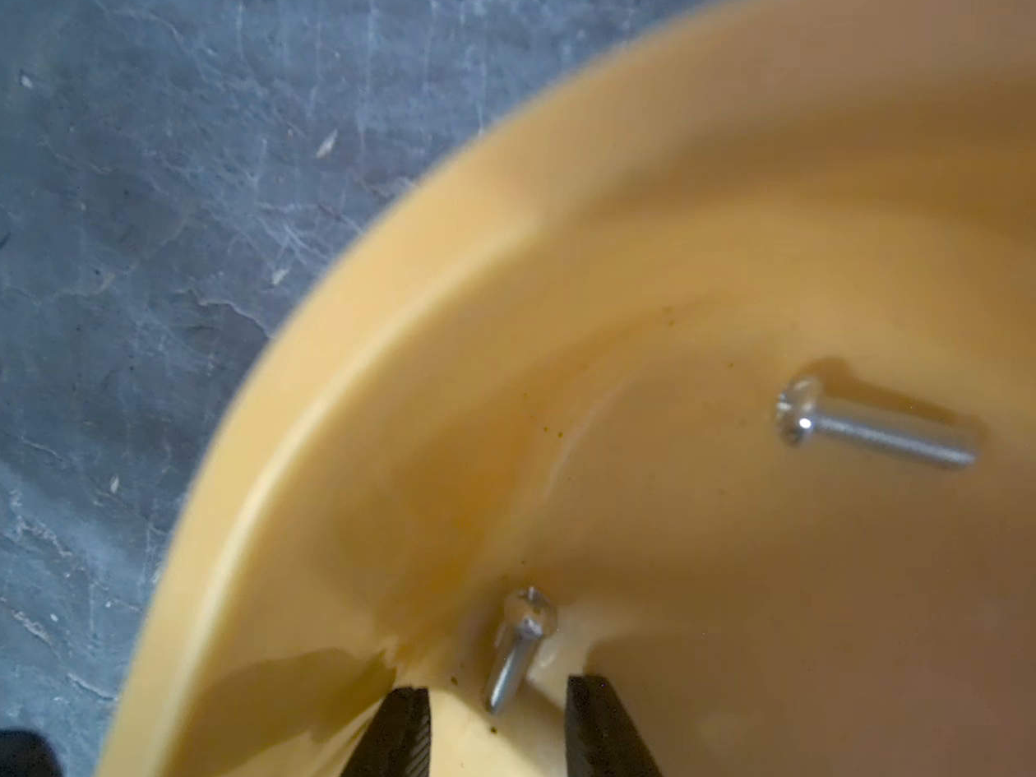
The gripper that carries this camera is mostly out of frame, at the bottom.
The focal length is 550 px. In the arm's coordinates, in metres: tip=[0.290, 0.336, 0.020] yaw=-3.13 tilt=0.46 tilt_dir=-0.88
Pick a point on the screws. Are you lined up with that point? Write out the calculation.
Screws: at (515, 645)
Spot straight below the gripper: (511, 706)
Gap right in the picture ≈ 0.002 m
Gap up in the picture ≈ 0.012 m
Picture right, in the arm's axes = (cos(yaw), sin(yaw)) = (cos(-3.13), sin(-3.13)) = (-1.000, -0.012)
Picture up, in the arm's axes = (-sin(yaw), cos(yaw)) = (0.012, -1.000)
Move = gap right × picture right + gap up × picture up = 0.002 × (-1.000, -0.012) + 0.012 × (0.012, -1.000) = (-0.002, -0.012) m
Target = tip + move = (0.290, 0.336) + (-0.002, -0.012) = (0.288, 0.324) m
Length of the move = √((-0.002)² + (-0.012)²) = 0.012 m
Lined up (within 0.02 m)? 0.012 < 0.02, so yes
